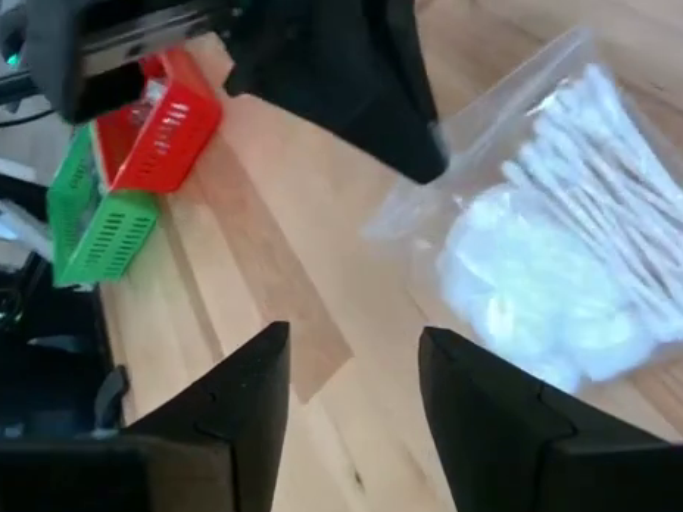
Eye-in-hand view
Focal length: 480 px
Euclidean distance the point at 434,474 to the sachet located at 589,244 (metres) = 0.110
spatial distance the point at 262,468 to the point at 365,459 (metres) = 0.164
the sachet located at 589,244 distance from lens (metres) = 0.175
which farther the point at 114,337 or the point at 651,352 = point at 114,337
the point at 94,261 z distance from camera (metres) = 0.419
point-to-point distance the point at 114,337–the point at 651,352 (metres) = 0.429
